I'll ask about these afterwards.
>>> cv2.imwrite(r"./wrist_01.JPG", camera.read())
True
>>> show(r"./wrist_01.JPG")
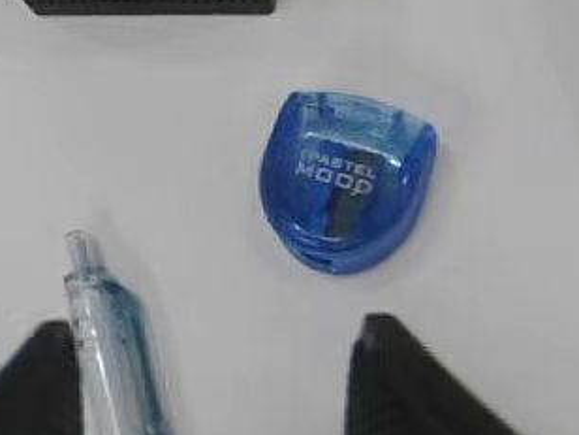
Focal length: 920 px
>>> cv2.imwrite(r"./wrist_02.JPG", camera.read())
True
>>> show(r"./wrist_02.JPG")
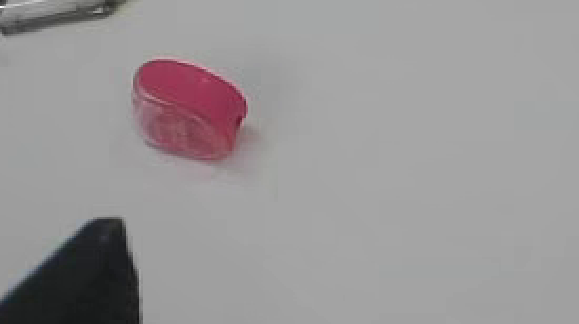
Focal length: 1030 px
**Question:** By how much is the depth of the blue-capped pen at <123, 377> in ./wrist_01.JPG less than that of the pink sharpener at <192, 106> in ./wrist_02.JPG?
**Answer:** 14 cm

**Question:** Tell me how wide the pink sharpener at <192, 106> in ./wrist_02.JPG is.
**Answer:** roughly 4 cm

